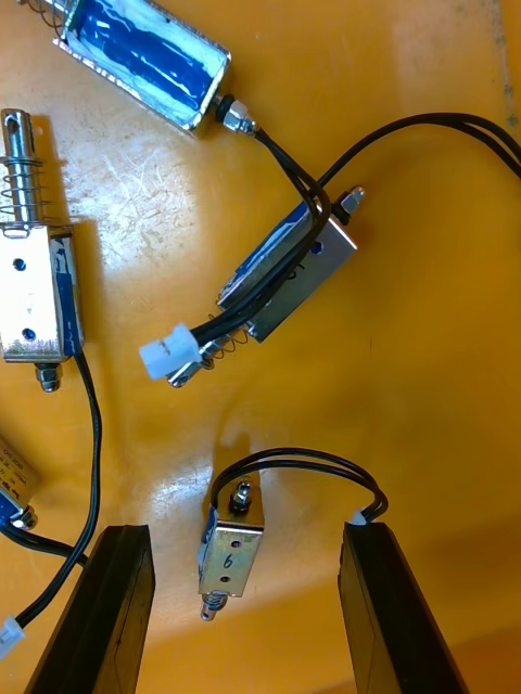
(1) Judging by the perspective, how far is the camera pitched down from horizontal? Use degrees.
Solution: around 69°
